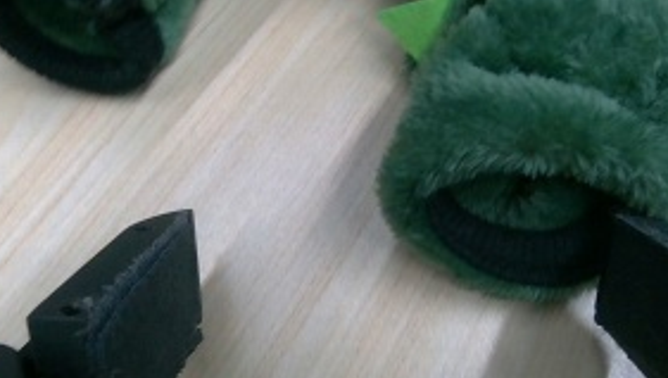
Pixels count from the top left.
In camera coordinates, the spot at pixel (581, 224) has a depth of 9.8 cm.
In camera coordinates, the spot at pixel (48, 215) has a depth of 11.3 cm.
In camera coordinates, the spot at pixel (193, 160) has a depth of 11.9 cm.
